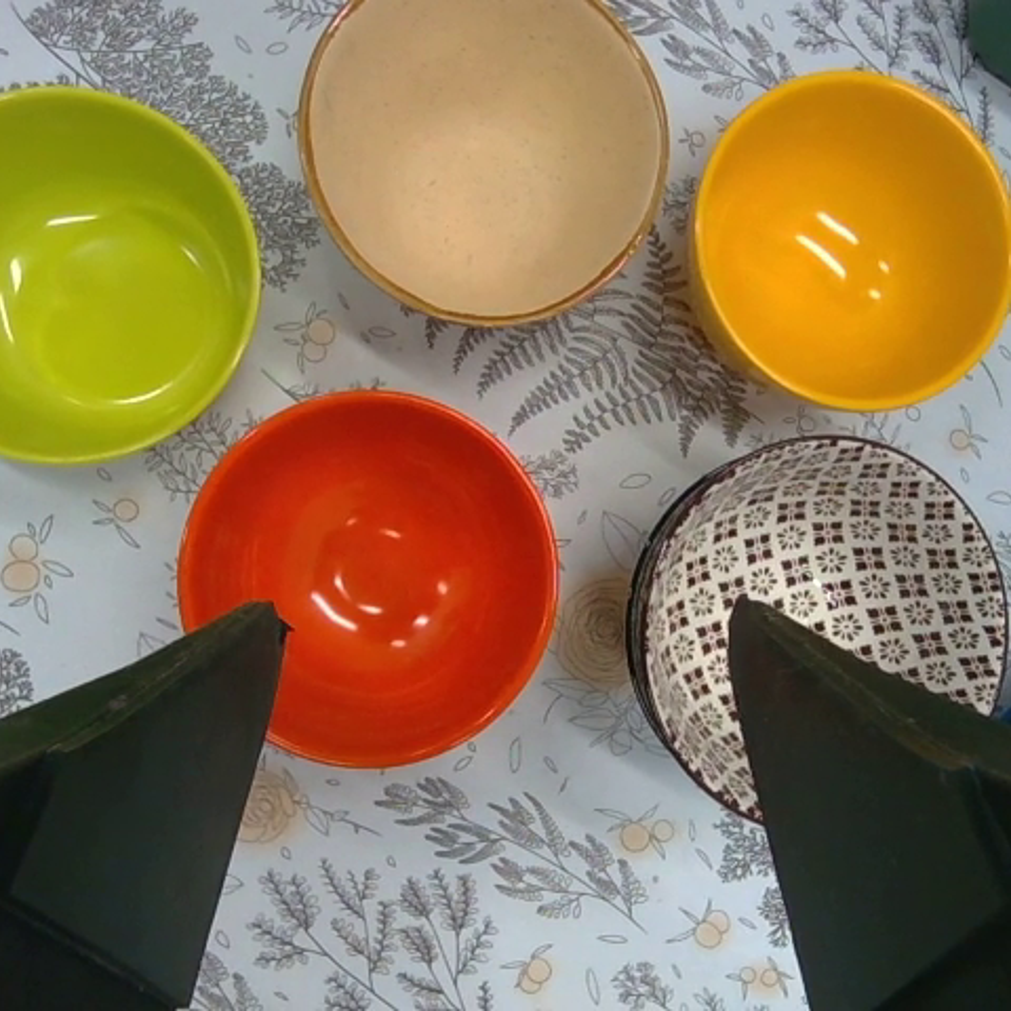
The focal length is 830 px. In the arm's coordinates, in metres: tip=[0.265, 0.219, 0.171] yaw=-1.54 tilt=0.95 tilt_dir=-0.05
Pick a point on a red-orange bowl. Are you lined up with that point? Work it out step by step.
Red-orange bowl: at (371, 514)
Spot straight below the gripper: (464, 598)
Offset right in the picture ~ -0.031 m
Offset up in the picture ~ 0.028 m
Picture right, in the arm's axes = (cos(yaw), sin(yaw)) = (cos(-1.54), sin(-1.54)) = (0.031, -1.000)
Picture up, in the arm's axes = (-sin(yaw), cos(yaw)) = (1.000, 0.031)
Move = offset right * picture right + offset up * picture up = -0.031 * (0.031, -1.000) + 0.028 * (1.000, 0.031) = (0.027, 0.032) m
Target = tip + move = (0.265, 0.219) + (0.027, 0.032) = (0.292, 0.251) m
Length of the move = sqrt(0.027**2 + 0.032**2) = 0.042 m
Lined up (within 0.02 m)? 0.042 >= 0.02, so no
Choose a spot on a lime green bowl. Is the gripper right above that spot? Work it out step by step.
Lime green bowl: at (57, 272)
Spot straight below the gripper: (464, 598)
Offset right in the picture ~ -0.139 m
Offset up in the picture ~ 0.111 m
Picture right, in the arm's axes = (cos(yaw), sin(yaw)) = (cos(-1.54), sin(-1.54)) = (0.031, -1.000)
Picture up, in the arm's axes = (-sin(yaw), cos(yaw)) = (1.000, 0.031)
Move = offset right * picture right + offset up * picture up = -0.139 * (0.031, -1.000) + 0.111 * (1.000, 0.031) = (0.107, 0.142) m
Target = tip + move = (0.265, 0.219) + (0.107, 0.142) = (0.372, 0.361) m
Length of the move = sqrt(0.107**2 + 0.142**2) = 0.178 m
Lined up (within 0.02 m)? 0.178 >= 0.02, so no
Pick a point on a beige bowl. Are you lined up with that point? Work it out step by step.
Beige bowl: at (483, 142)
Spot straight below the gripper: (464, 598)
Offset right in the picture ~ 0.007 m
Offset up in the picture ~ 0.164 m
Picture right, in the arm's axes = (cos(yaw), sin(yaw)) = (cos(-1.54), sin(-1.54)) = (0.031, -1.000)
Picture up, in the arm's axes = (-sin(yaw), cos(yaw)) = (1.000, 0.031)
Move = offset right * picture right + offset up * picture up = 0.007 * (0.031, -1.000) + 0.164 * (1.000, 0.031) = (0.164, -0.002) m
Target = tip + move = (0.265, 0.219) + (0.164, -0.002) = (0.429, 0.217) m
Length of the move = sqrt(0.164**2 + (-0.002)**2) = 0.164 m
Lined up (within 0.02 m)? 0.164 >= 0.02, so no
